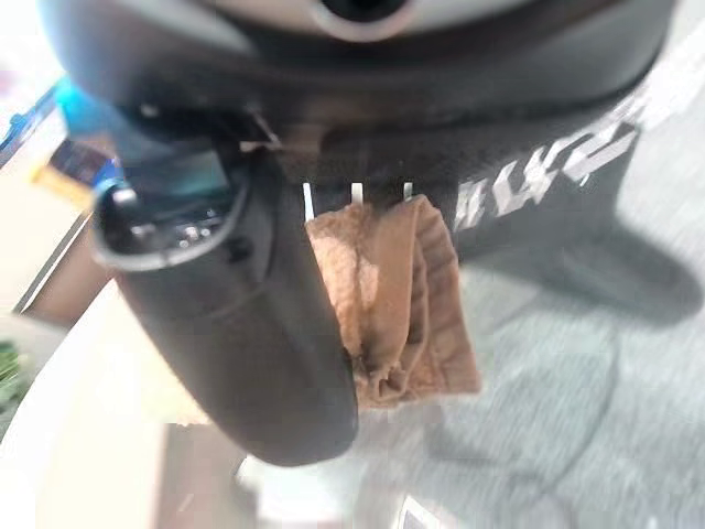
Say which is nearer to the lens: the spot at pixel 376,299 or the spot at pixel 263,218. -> The spot at pixel 263,218
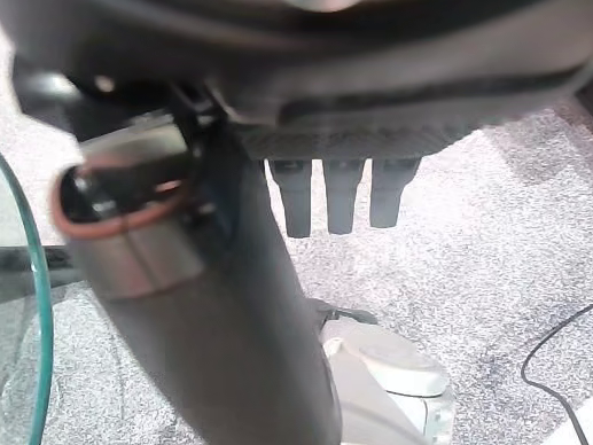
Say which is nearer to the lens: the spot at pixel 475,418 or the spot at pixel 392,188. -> The spot at pixel 392,188
